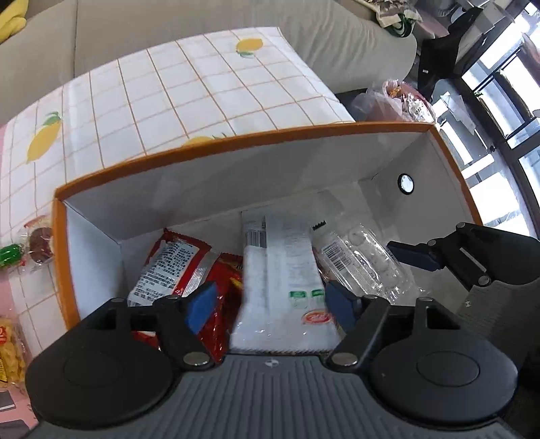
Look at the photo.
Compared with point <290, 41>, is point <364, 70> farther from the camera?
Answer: yep
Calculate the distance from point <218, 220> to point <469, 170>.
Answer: 1912 millimeters
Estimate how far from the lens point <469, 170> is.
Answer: 1371 millimeters
